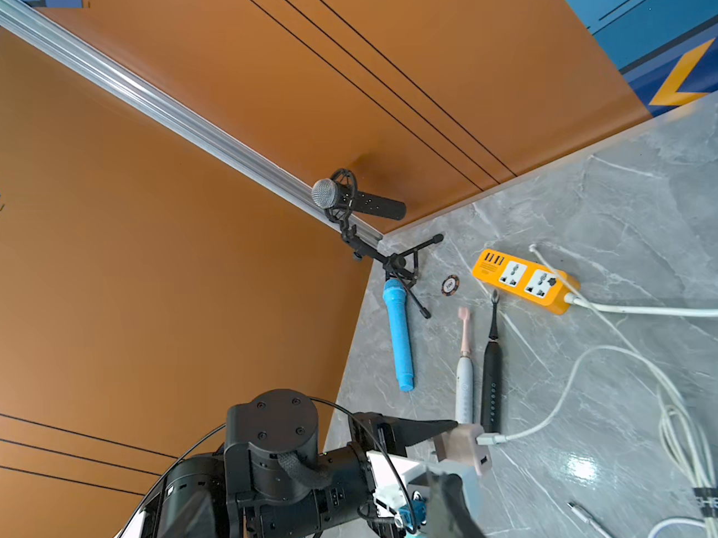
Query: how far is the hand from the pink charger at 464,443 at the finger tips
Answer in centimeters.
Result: roughly 30.7 cm
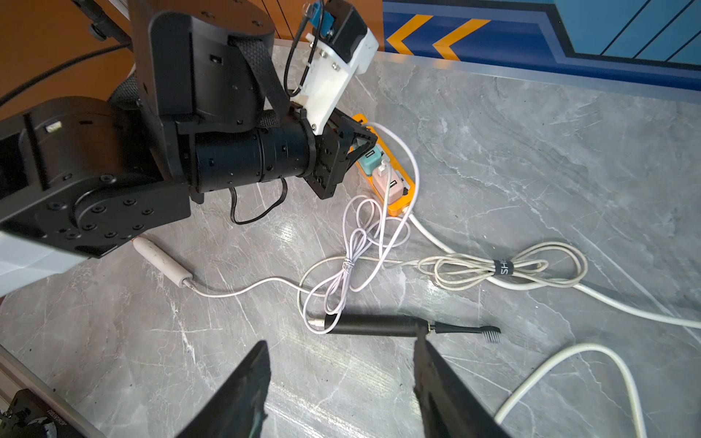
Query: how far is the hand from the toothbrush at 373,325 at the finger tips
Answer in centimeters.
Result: roughly 24.9 cm
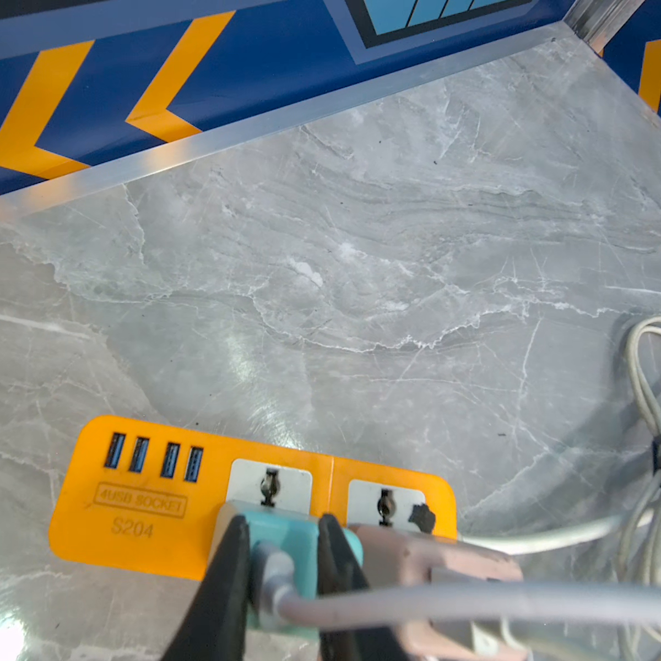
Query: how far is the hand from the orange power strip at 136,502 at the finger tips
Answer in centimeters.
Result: roughly 7.5 cm
